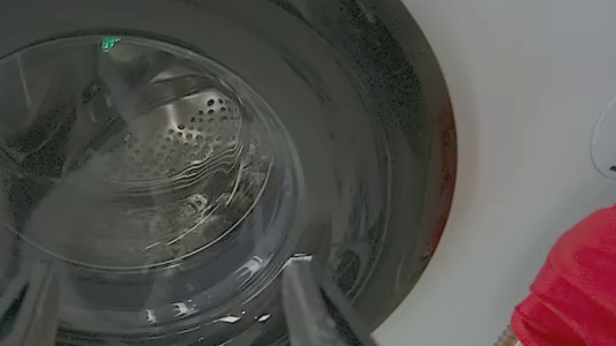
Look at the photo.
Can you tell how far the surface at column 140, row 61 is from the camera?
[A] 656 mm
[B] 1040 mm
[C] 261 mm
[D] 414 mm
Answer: D
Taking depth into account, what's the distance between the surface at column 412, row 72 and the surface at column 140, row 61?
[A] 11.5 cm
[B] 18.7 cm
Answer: B
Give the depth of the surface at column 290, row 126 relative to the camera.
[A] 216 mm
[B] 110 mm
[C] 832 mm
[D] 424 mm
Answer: D
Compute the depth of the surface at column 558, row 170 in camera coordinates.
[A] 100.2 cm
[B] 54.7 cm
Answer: B
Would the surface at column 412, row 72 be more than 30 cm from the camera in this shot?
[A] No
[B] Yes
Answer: B
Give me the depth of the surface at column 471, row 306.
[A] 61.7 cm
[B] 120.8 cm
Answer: A
